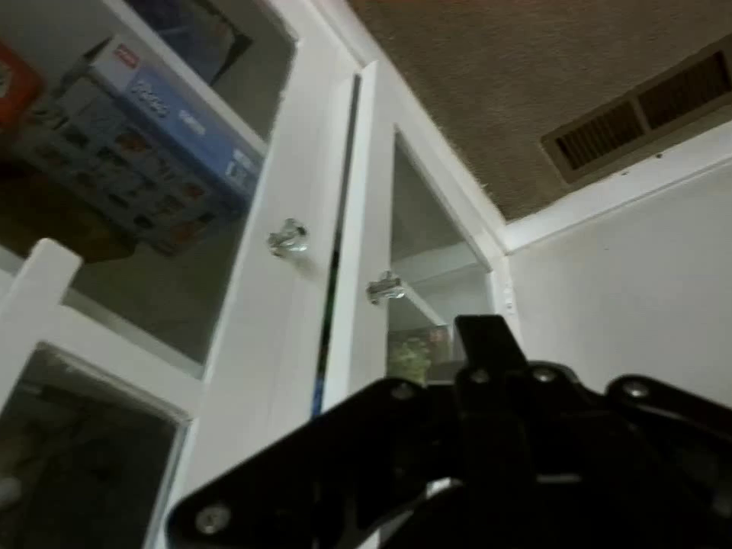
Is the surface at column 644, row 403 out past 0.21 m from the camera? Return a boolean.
False
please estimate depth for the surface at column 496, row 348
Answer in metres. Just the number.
0.143
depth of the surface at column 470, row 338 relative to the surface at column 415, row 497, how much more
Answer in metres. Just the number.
0.027
